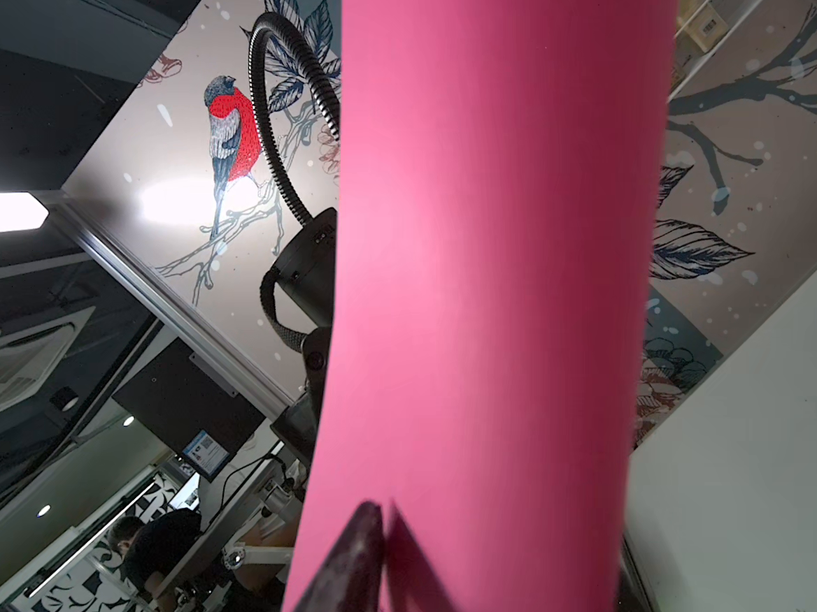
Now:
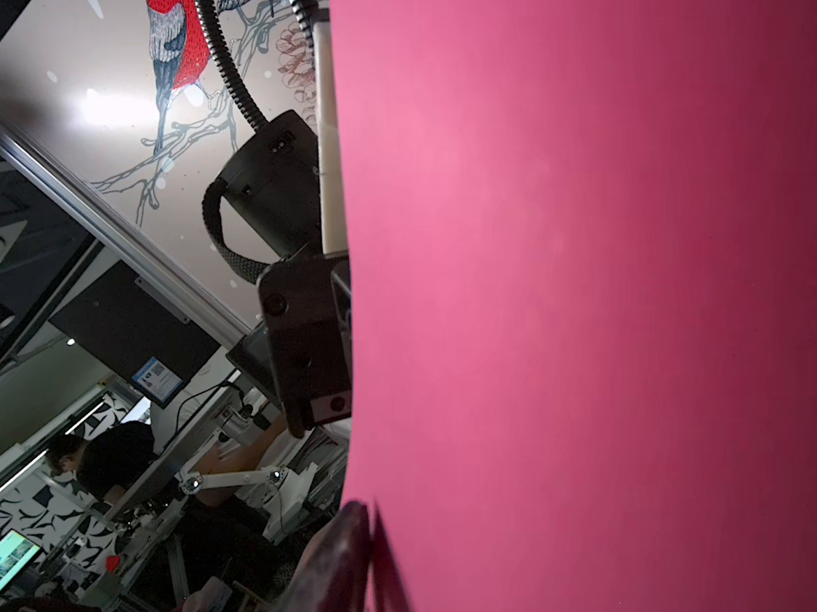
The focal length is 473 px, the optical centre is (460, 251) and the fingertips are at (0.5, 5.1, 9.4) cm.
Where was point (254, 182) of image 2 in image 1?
[301, 268]
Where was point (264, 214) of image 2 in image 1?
[308, 294]
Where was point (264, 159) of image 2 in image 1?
[309, 249]
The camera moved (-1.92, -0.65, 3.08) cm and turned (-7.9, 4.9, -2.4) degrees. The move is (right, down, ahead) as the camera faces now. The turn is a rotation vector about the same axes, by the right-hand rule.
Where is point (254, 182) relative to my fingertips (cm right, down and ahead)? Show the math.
Same point in image 1: (301, 268)
Lens distortion: small, but non-square pixels can throw off triangulation
Estimated depth ≈ 24.0 cm
Right of the camera ≈ -10.5 cm
Down from the camera ≈ -3.3 cm
From the fingertips = (right, down, depth) − fingertips = (-10.5, -3.3, 24.0) − (0.5, 5.1, 9.4) = (-11.0, -8.4, 14.6) cm
Would the fingertips close on that exact spot? no
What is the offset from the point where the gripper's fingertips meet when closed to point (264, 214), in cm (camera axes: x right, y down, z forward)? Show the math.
Same point in image 1: (308, 294)
Lens distortion: small, but non-square pixels can throw off triangulation
Estimated depth ≈ 24.5 cm
Right of the camera = (x − centre x) × depth ÷ focal length = (264 − 460) × 24.5 ÷ 473 = -10.2 cm
Down from the camera = (y − centre y) × depth ÷ focal length = (214 − 251) × 24.5 ÷ 473 = -1.9 cm
From the fingertips = (right, down, depth) − fingertips = (-10.2, -1.9, 24.5) − (0.5, 5.1, 9.4) = (-10.7, -7.0, 15.1) cm
Would the fingertips close on that exact spot? no
